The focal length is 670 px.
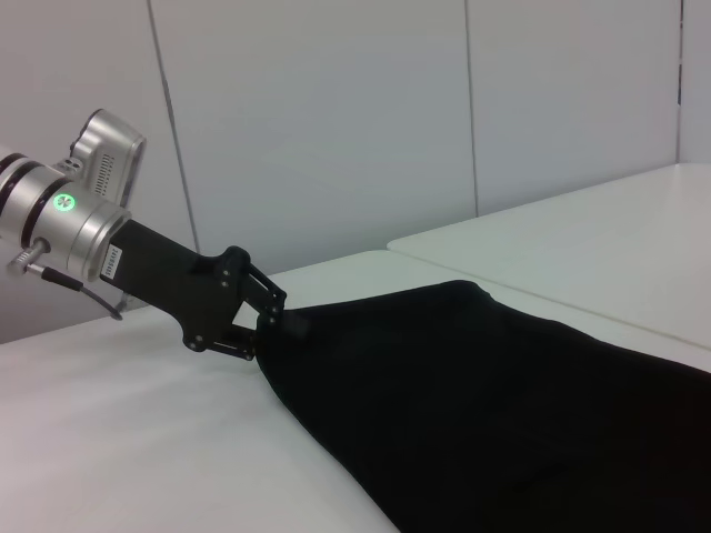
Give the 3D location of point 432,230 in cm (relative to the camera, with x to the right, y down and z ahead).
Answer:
(9.4, -5.0, 90.4)

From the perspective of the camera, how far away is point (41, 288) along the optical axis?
0.727 meters

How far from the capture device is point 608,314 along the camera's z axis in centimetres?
55.2

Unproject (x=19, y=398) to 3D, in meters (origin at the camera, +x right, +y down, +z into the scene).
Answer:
(-0.268, 0.102, 0.531)

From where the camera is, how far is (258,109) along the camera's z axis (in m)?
0.792

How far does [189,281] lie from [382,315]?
182mm

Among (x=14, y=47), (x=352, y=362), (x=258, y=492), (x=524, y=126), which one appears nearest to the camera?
(x=258, y=492)

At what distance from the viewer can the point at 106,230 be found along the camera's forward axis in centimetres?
48.0

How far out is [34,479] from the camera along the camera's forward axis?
41.3 cm

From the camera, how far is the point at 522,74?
3.124ft

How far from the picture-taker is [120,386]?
530 mm

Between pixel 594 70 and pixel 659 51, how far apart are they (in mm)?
133

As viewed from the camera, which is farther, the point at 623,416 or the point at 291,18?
the point at 291,18

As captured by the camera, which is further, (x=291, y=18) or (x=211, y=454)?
(x=291, y=18)

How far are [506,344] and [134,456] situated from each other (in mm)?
273

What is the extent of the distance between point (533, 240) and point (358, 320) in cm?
30.2

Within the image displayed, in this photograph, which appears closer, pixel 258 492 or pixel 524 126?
pixel 258 492

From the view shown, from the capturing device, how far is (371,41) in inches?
32.99

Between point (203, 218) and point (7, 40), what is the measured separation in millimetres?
263

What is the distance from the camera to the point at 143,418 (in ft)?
1.555

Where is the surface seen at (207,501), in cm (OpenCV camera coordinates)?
(-8.4, 12.7, 36.8)

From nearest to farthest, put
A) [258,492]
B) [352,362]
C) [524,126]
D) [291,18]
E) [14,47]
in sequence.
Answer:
[258,492], [352,362], [14,47], [291,18], [524,126]

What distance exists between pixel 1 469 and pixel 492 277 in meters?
0.455
